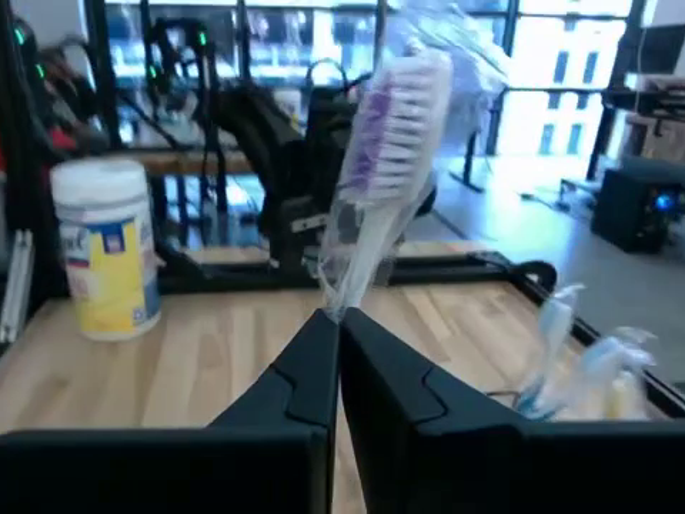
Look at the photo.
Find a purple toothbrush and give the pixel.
<383, 136>
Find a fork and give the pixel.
not in the image
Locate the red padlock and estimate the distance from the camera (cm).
can't see any red padlock
